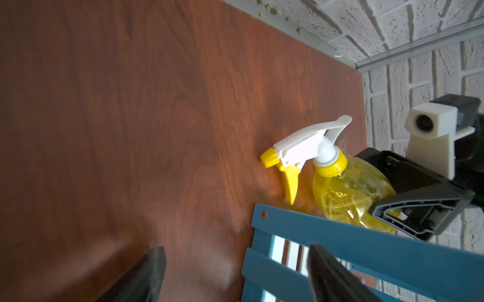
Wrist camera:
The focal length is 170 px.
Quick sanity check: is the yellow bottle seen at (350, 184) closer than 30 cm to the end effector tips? yes
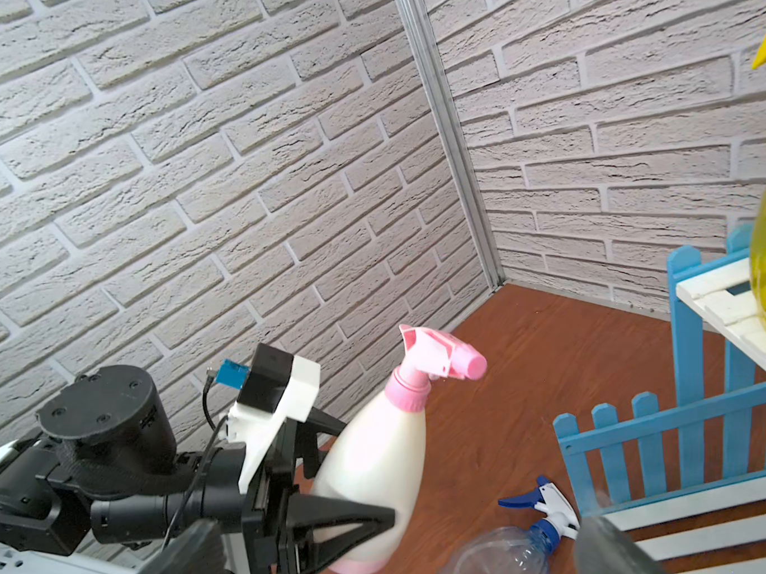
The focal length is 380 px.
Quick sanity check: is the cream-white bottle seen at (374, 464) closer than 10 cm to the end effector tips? no
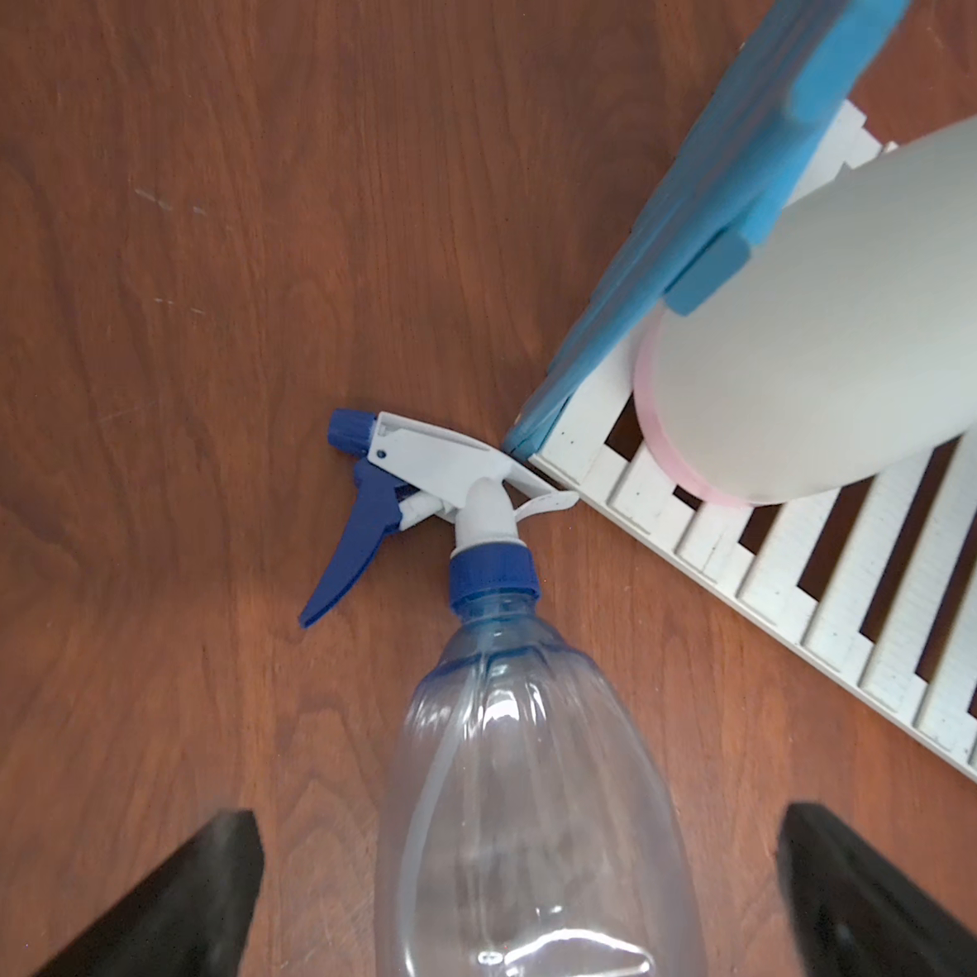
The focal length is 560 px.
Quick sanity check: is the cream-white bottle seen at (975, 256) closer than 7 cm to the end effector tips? no
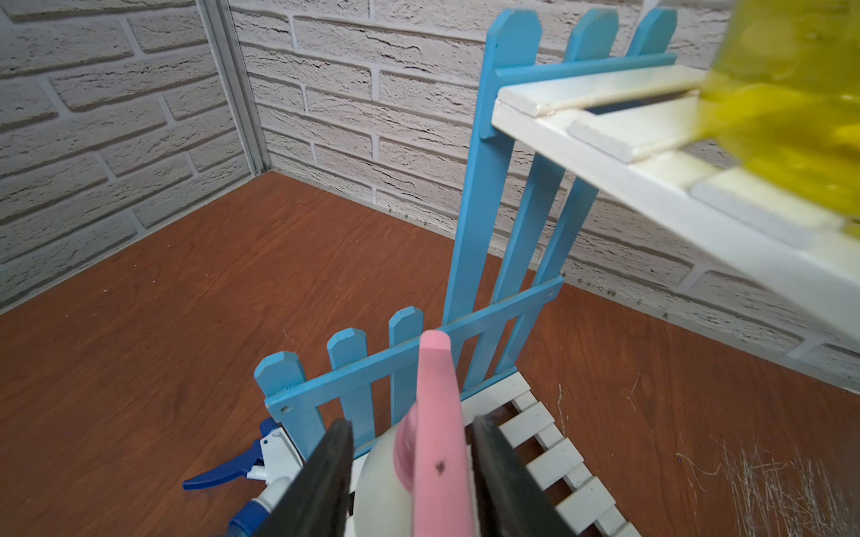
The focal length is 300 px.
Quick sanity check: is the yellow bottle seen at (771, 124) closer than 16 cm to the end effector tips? yes
